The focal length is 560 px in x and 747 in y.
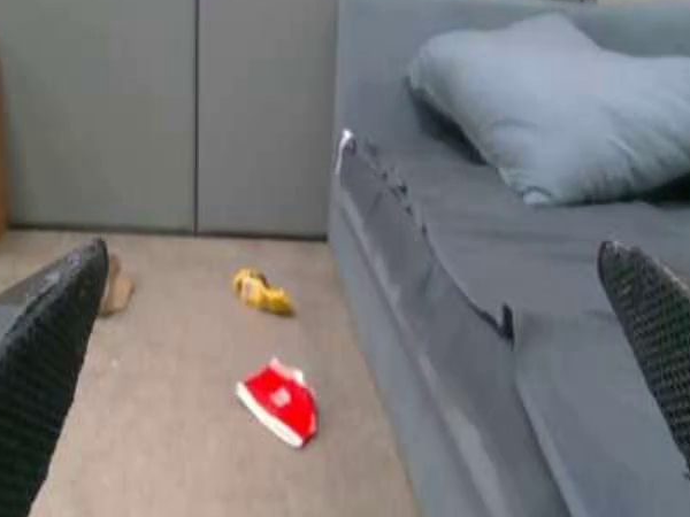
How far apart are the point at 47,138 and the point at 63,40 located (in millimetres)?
237

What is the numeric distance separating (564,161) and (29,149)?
1525mm

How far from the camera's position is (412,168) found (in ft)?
3.544

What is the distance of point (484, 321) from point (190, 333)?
2.666 ft

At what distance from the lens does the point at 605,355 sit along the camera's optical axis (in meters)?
0.458

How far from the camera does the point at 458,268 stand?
64.2cm

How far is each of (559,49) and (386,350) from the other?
679mm

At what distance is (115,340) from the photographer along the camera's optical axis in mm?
1151

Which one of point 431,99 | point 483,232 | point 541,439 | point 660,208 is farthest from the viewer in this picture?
point 431,99

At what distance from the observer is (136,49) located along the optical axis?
1617 mm

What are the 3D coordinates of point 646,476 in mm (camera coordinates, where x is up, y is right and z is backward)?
(-99, 183, -352)

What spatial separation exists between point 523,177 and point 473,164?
7.76 inches

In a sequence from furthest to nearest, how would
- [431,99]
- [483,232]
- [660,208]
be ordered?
[431,99]
[660,208]
[483,232]

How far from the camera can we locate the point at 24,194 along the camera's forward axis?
1.695m

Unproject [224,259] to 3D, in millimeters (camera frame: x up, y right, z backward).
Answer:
(0, -362, -1644)

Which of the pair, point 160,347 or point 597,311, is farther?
point 160,347

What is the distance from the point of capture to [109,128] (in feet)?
5.509

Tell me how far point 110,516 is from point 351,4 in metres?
1.165

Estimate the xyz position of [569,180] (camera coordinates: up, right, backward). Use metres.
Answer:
(0.096, 0.365, -0.937)

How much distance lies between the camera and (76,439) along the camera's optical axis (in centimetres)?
86.6

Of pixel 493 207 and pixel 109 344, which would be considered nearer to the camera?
pixel 493 207

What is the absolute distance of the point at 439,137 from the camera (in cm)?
150.0

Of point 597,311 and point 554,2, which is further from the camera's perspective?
point 554,2
